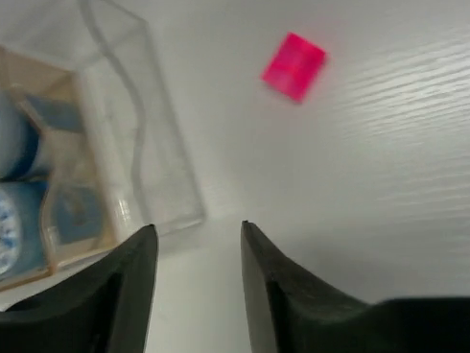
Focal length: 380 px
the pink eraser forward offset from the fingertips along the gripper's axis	10.5 cm
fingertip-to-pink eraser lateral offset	5.2 cm to the right
